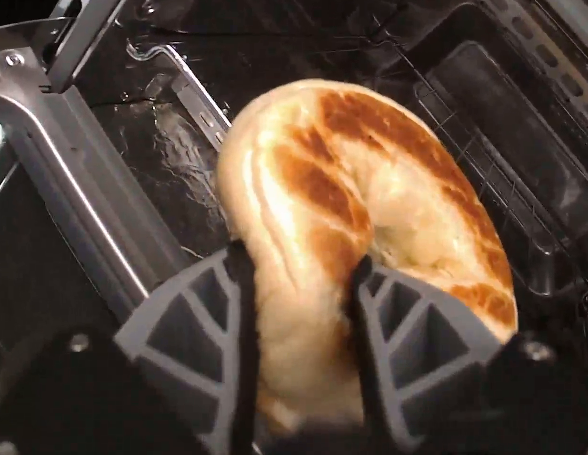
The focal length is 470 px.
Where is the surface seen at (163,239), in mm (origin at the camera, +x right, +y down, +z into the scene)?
(-50, 5, 181)

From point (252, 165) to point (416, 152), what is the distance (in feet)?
0.174

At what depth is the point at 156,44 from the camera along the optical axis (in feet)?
0.587

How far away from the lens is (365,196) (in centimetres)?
12.1

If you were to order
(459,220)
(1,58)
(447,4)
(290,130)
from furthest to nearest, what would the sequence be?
(447,4) > (1,58) > (459,220) > (290,130)

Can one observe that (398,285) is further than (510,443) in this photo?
Yes

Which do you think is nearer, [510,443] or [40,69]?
[510,443]

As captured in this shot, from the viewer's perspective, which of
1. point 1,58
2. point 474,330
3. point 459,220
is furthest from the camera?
point 1,58

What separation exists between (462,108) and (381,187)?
1.049ft

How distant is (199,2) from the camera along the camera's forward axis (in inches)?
7.03

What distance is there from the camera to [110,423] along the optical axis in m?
0.065

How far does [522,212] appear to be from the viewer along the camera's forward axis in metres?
0.405

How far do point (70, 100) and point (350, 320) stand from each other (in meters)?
0.149

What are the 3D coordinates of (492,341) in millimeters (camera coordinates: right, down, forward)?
(35, 21, 83)

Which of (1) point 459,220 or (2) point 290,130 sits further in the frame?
(1) point 459,220

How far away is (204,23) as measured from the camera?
7.72 inches

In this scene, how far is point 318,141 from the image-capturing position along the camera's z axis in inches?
4.29

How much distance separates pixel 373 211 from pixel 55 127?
12.7 centimetres

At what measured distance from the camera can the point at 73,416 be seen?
0.215 ft

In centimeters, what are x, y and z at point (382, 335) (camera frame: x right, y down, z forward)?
(1.6, 2.1, 8.9)

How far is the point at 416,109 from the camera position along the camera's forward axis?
414mm

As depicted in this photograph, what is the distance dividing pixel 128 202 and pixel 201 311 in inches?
4.22
